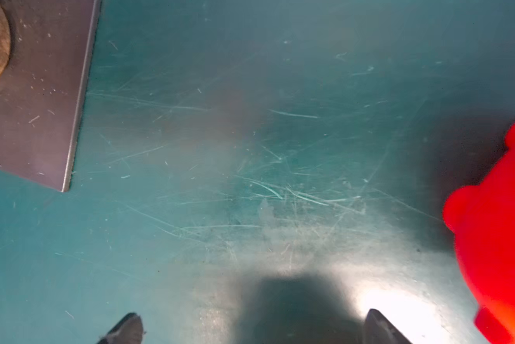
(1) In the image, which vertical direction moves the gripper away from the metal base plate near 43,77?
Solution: Down.
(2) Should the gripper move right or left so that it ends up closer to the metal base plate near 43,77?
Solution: Left.
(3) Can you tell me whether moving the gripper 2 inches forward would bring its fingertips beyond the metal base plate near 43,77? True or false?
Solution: False.
